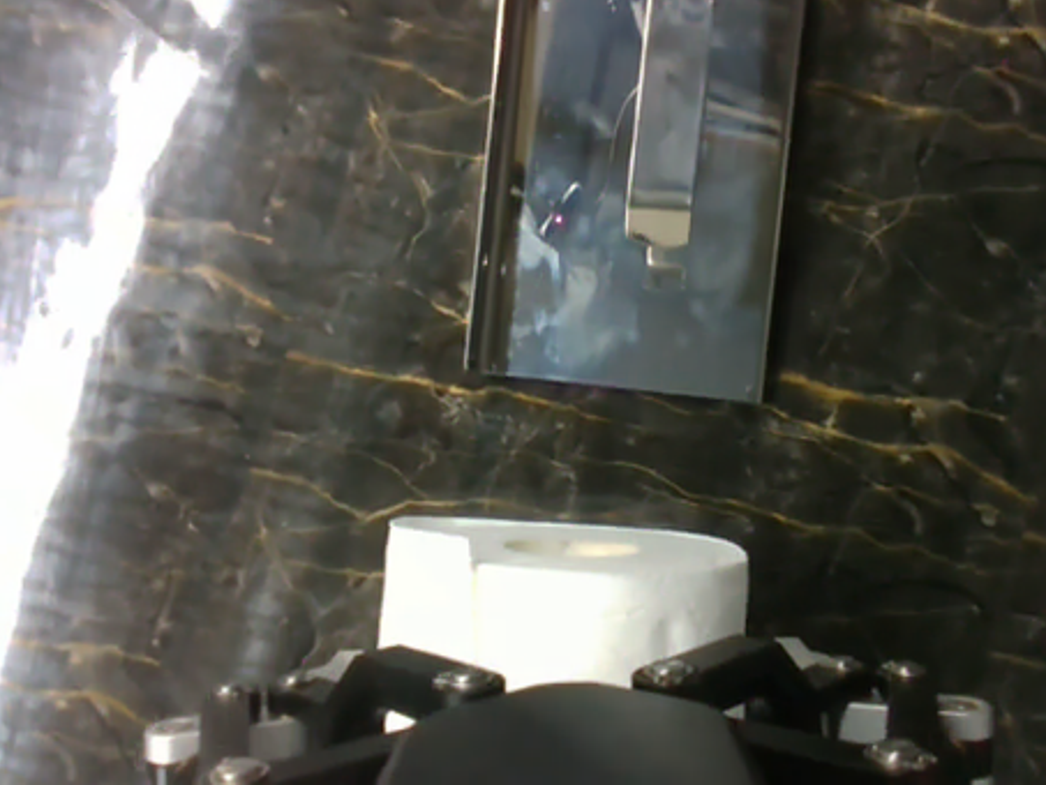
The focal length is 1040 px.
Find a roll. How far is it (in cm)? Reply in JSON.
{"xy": [557, 601], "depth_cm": 25.4}
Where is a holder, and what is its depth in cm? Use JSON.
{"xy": [638, 174], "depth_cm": 28.2}
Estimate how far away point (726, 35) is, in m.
0.352
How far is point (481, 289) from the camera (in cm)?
35.3
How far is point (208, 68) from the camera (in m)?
0.359
